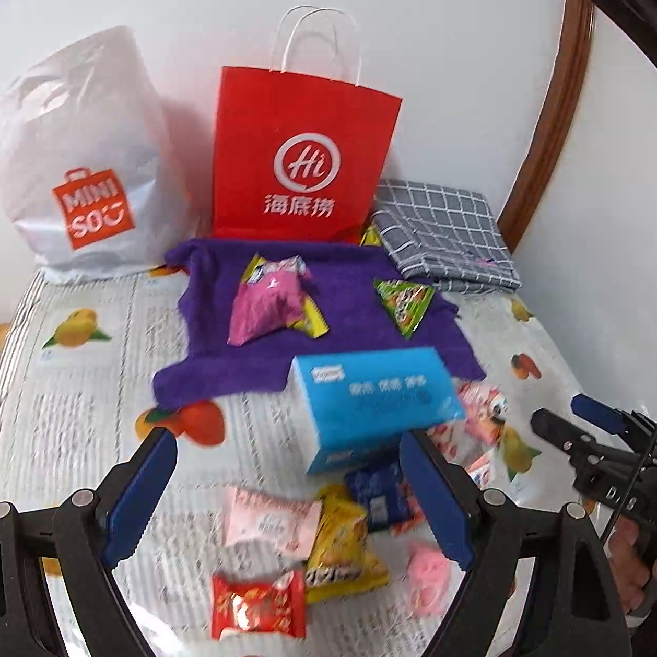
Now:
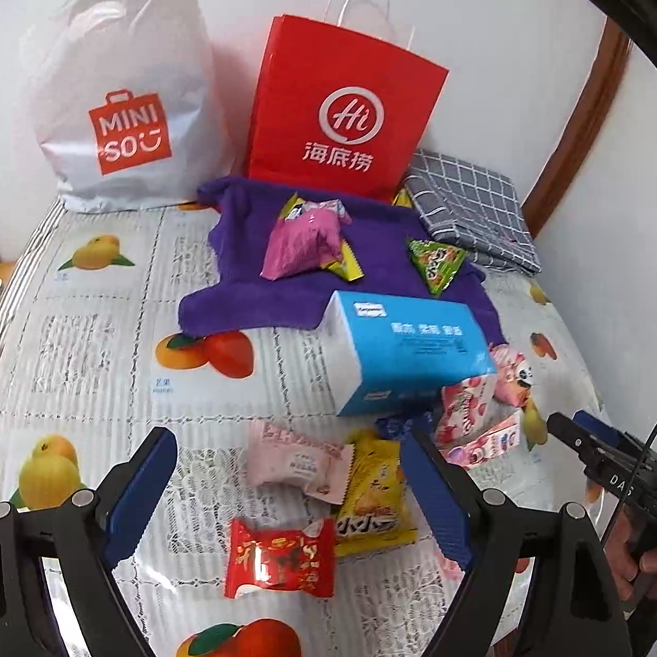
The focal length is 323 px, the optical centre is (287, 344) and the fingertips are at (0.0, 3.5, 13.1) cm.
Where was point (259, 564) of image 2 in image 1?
[238, 611]
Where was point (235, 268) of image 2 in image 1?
[200, 342]
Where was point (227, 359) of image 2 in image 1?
[200, 429]
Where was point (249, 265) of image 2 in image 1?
[215, 333]
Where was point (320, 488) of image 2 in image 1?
[289, 544]
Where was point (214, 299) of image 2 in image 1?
[185, 373]
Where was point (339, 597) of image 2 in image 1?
[316, 636]
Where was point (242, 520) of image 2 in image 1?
[222, 574]
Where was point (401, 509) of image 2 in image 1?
[363, 561]
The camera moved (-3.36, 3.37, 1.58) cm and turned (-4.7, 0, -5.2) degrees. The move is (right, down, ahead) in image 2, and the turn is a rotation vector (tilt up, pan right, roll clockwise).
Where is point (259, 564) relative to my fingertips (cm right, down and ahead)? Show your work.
Same point in image 1: (238, 611)
Lens distortion: too large to triangulate
Estimated depth ≈ 15.9 cm
Right of the camera ≈ -1.7 cm
Down from the camera ≈ 13.1 cm
Offset = (right, down, depth) - fingertips = (-1.7, 13.1, 15.9) - (0.0, 3.5, 13.1) = (-1.7, 9.6, 2.8) cm
Would closing now pinch that exact spot? no
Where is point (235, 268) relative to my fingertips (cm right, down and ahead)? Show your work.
Same point in image 1: (200, 342)
Lens distortion: small
With the camera's turn undone = (200, 342) rotated by (4.7, 0, 5.2) degrees = (201, 308)
Disparity in y = 308 - 268 = 40 px
Pixels from centre = 308 - 344 = -36 px
Depth = (focal length · move down - pixels from centre · move ahead) / disparity = (323 · 3.37 - (-36) · 1.58) / 40 = (1088.51 - (-56.88)) / 40 = 1145.39 / 40 = 28.6 cm
Right of the camera ≈ -4.8 cm
Down from the camera ≈ -7.1 cm
Offset = (right, down, depth) - fingertips = (-4.8, -7.1, 28.6) - (0.0, 3.5, 13.1) = (-4.8, -10.6, 15.5) cm
Would closing now pinch that exact spot? no
